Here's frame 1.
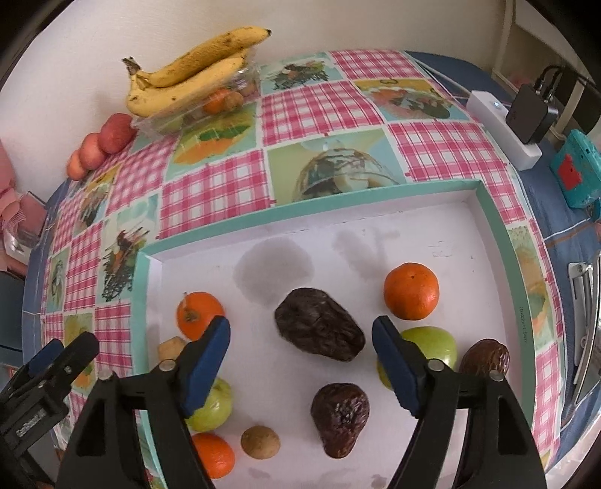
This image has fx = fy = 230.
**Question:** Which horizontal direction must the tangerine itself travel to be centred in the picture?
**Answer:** left

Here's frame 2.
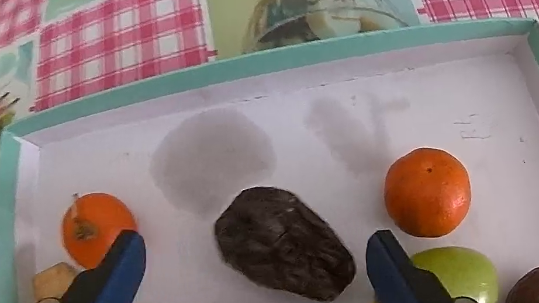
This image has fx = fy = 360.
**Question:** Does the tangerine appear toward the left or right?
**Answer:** right

